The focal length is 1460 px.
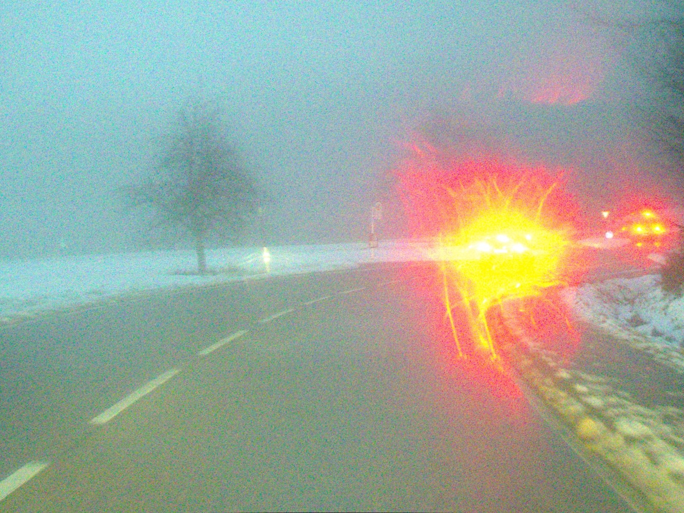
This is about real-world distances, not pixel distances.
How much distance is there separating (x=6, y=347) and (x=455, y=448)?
9.08 meters

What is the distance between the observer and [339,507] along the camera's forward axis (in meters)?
8.19

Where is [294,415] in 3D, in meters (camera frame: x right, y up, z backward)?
(-0.38, -1.26, -11.68)

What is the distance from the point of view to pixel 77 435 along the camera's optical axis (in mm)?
10314

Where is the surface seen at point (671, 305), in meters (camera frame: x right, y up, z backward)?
(7.19, -1.07, -32.05)

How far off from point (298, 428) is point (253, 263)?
1460 inches

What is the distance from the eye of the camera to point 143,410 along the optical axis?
12220 millimetres

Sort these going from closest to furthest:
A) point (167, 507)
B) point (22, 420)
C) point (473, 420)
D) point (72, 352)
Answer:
1. point (167, 507)
2. point (22, 420)
3. point (473, 420)
4. point (72, 352)

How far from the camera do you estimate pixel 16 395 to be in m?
12.4

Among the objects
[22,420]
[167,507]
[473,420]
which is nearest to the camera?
[167,507]

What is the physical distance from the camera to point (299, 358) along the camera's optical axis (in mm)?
16940

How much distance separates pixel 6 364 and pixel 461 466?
7.01 meters

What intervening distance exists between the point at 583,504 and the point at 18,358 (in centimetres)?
885

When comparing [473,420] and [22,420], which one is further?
[473,420]

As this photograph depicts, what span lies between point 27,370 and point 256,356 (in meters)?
3.17

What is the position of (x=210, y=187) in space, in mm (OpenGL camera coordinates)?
(-5227, 2743, -58244)

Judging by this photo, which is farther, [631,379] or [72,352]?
[72,352]

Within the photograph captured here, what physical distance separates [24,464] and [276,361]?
7378 millimetres

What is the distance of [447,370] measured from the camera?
15815mm

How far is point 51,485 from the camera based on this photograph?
27.9ft

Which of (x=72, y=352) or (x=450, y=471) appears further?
(x=72, y=352)

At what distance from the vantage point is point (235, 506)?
7.98 meters

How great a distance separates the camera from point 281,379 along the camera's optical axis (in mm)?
14552
